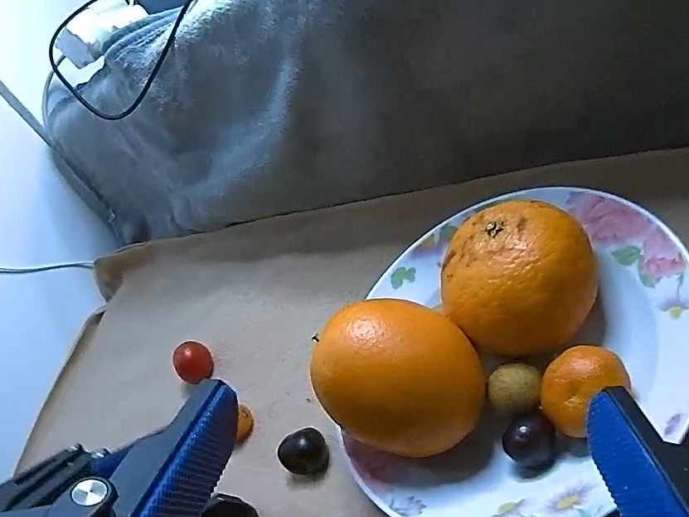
[request] Grasp planning: width of the large orange at [393, 371]? Answer in mm.
[reply] 72 mm.
[request] What distance separates the large orange at [393, 371] from the small orange fruit at [577, 374]? Answer in mm.
[reply] 70 mm.
[request] If I'm looking through this camera, how far away is the tomato at [195, 363]? Answer in mm.
[reply] 346 mm.
[request] Give me the range from the camera to the small orange fruit at [577, 374]. Answer in mm.
[reply] 184 mm.
